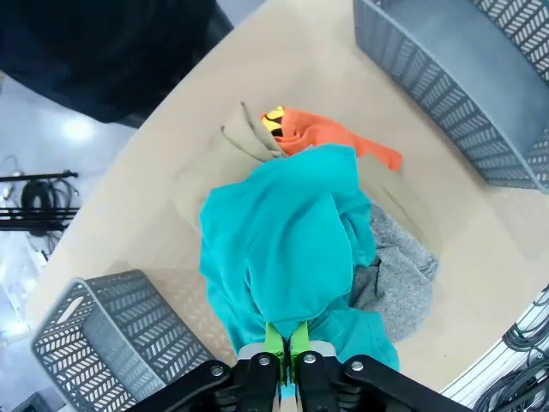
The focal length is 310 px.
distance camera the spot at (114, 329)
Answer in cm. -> ~44.5cm
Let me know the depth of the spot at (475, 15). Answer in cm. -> ~31.8cm
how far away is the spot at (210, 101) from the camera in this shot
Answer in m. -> ~0.395m
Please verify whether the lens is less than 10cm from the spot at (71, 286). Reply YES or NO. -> NO
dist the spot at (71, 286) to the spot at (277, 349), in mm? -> ~321mm
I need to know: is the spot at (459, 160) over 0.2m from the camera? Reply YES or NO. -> YES
